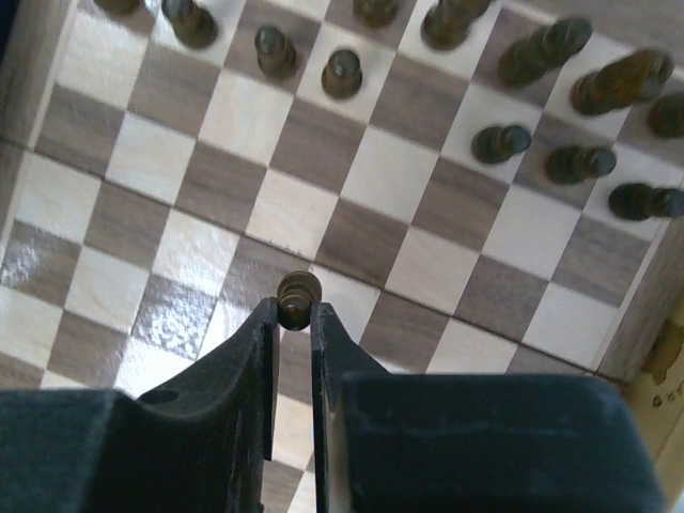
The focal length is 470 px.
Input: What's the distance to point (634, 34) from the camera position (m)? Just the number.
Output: 0.179
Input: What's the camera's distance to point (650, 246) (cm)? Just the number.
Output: 19.1
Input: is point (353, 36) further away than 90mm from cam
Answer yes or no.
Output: yes
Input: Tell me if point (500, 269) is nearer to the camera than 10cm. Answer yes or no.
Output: no
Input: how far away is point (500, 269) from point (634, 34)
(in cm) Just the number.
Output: 10.1
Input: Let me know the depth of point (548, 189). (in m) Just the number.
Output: 0.187
